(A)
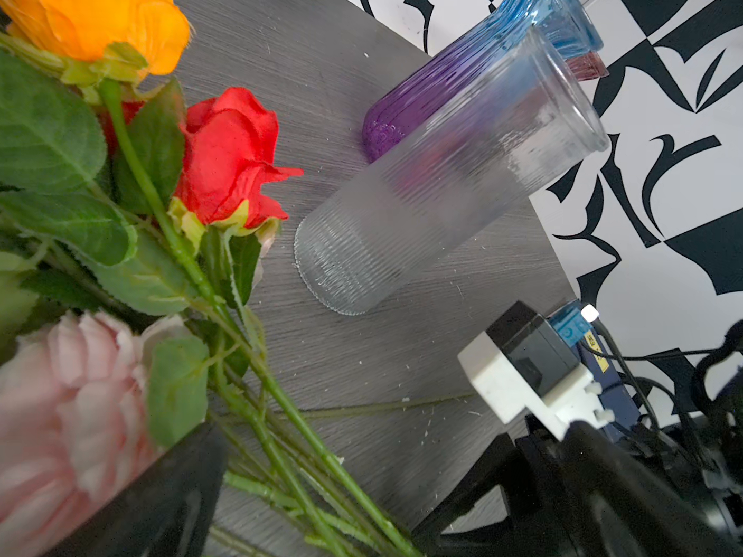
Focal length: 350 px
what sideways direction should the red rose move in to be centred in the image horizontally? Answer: right
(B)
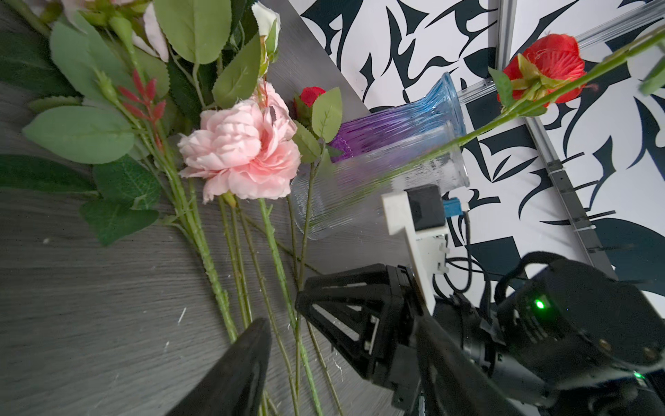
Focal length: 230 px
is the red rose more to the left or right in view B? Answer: right
